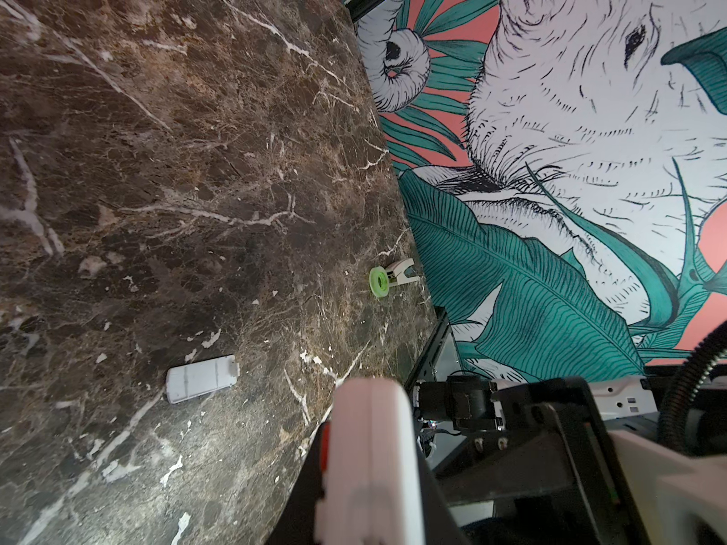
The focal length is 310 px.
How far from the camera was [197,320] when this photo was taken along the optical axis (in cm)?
26.8

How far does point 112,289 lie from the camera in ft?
0.723

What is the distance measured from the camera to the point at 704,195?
0.546 metres

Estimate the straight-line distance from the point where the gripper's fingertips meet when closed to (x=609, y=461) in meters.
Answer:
0.121

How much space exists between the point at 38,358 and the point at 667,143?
87.3 cm

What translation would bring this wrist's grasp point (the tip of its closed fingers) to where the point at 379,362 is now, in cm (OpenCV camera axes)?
(2.7, 9.0, 41.5)

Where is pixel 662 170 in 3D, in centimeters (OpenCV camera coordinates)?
(55.6, -17.7, 56.2)

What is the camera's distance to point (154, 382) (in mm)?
233

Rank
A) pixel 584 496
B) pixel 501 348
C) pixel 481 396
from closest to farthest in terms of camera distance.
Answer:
1. pixel 584 496
2. pixel 481 396
3. pixel 501 348

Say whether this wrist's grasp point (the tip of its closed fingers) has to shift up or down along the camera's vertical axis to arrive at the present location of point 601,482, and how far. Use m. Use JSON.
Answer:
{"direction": "down", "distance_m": 0.036}

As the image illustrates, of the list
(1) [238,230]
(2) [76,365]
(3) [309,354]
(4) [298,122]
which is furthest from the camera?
(4) [298,122]

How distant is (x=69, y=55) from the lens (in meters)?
0.220

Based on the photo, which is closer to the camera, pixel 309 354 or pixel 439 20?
pixel 309 354

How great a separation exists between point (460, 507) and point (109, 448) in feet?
0.802

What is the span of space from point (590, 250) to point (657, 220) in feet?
0.381

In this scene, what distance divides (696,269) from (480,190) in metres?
0.424

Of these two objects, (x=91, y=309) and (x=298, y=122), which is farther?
(x=298, y=122)

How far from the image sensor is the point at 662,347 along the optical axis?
2.129 feet

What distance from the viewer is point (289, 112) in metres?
0.424

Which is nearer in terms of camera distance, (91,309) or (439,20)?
(91,309)

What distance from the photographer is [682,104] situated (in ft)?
1.723

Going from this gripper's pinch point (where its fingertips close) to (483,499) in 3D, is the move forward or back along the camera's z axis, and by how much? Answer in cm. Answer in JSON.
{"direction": "forward", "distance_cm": 3.6}

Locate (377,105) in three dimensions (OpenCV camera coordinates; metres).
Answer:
(0.037, -0.398, 0.767)

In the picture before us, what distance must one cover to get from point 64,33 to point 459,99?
667 mm

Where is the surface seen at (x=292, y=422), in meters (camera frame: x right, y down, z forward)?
(-0.077, 0.152, 0.338)

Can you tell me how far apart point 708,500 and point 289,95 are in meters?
0.496

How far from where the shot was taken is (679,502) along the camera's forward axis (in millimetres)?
94
